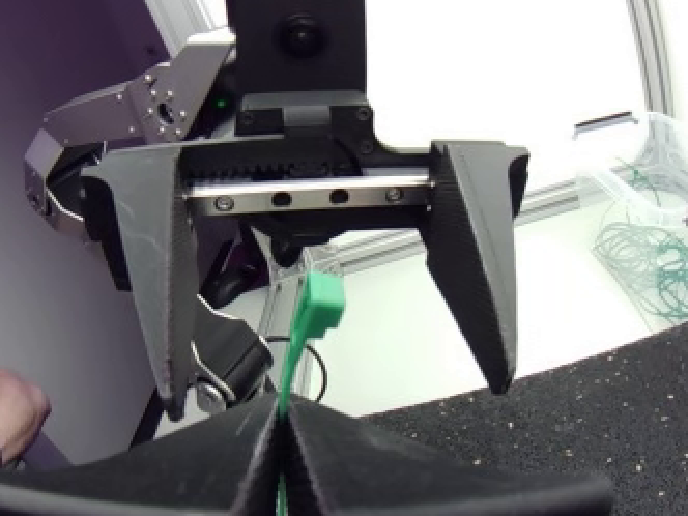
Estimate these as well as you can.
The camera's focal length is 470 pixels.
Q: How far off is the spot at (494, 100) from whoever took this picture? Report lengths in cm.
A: Roughly 71.8 centimetres.
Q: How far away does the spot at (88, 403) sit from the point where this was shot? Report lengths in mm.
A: I'd estimate 1422 millimetres.
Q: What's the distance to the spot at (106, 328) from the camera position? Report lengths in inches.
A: 64.2 inches from the camera.
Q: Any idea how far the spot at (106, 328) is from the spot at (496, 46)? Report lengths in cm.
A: That's roughly 161.7 centimetres.
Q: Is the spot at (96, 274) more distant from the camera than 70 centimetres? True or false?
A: true
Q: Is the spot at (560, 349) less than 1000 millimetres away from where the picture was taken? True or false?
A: true
